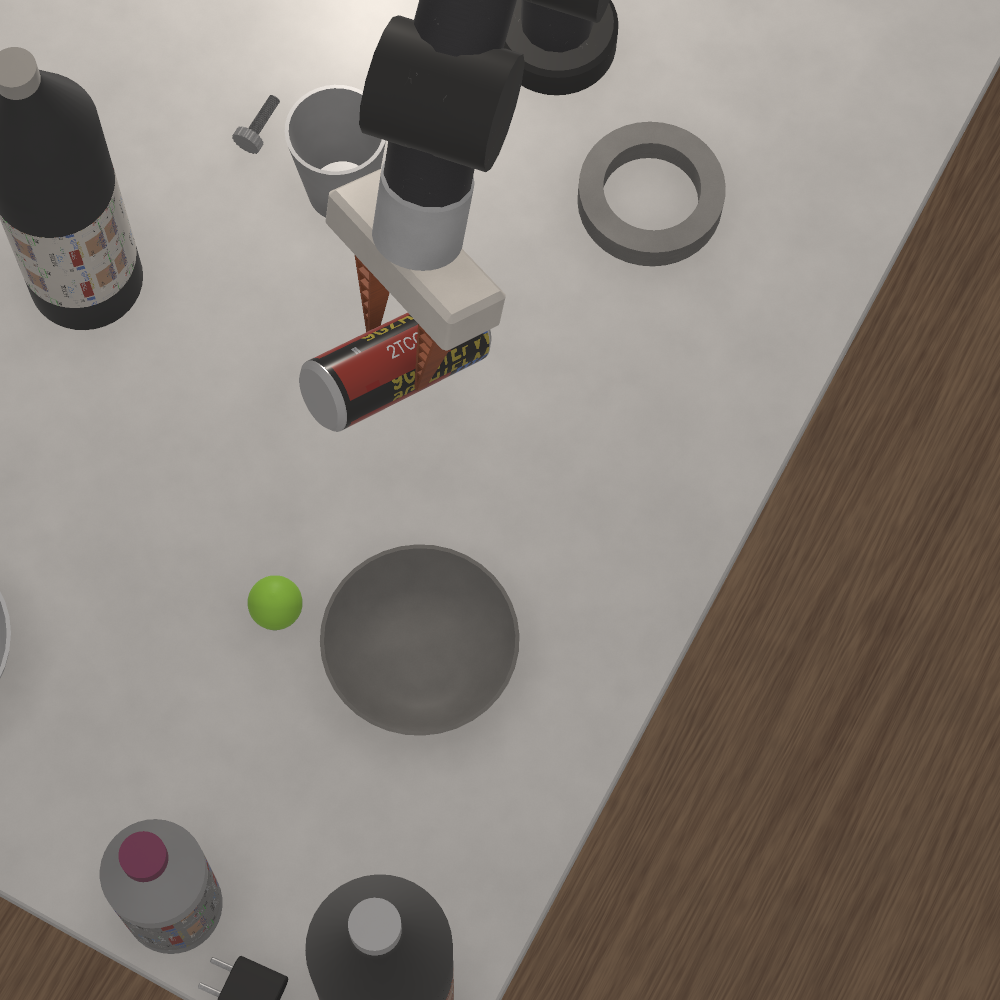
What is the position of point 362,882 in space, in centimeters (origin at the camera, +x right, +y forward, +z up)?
(-8.2, 138.7, -22.8)

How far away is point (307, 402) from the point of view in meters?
1.60

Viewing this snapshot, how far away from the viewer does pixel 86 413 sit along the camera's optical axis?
1.75 metres

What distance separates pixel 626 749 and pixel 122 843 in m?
0.39

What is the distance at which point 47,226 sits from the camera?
5.297 ft

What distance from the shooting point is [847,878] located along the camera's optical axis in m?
2.32

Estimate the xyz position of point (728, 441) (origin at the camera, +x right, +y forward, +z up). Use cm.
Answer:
(17.2, 175.2, 4.4)

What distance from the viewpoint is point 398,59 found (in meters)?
1.39

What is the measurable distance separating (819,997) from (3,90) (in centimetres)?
125.3

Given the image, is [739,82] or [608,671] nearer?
[608,671]

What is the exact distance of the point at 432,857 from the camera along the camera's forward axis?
1.64 meters

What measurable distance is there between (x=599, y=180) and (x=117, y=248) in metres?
0.38

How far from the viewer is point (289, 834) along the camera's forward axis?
1.64 metres

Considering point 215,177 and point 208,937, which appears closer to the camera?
point 208,937

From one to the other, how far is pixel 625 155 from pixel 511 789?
51.2 cm

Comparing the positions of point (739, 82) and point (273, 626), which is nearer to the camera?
point (273, 626)

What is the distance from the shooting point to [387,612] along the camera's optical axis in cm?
169.7
